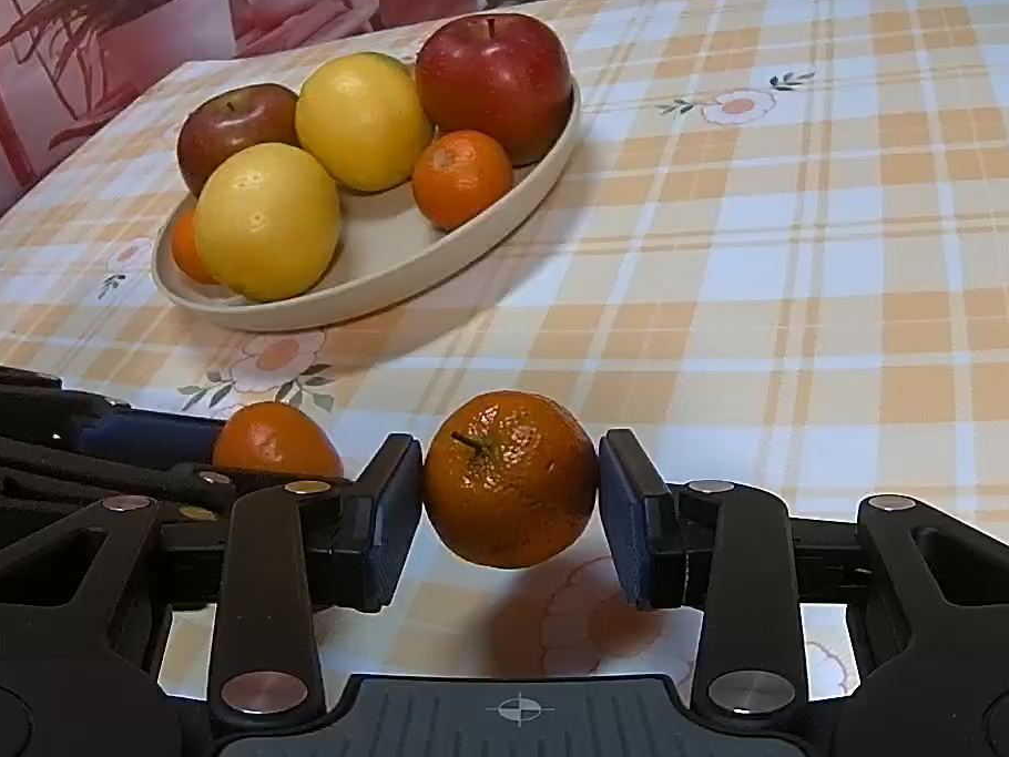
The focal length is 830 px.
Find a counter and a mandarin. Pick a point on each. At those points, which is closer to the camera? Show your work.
Counter: at (937, 192), depth ≈ 24.4 cm
Mandarin: at (512, 477), depth ≈ 13.1 cm
Depths: 13.1 < 24.4
Answer: mandarin
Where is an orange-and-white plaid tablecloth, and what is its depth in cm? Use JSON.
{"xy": [992, 203], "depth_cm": 23.0}
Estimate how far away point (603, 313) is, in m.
0.26
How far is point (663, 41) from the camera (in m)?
0.41
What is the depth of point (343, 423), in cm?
25.3
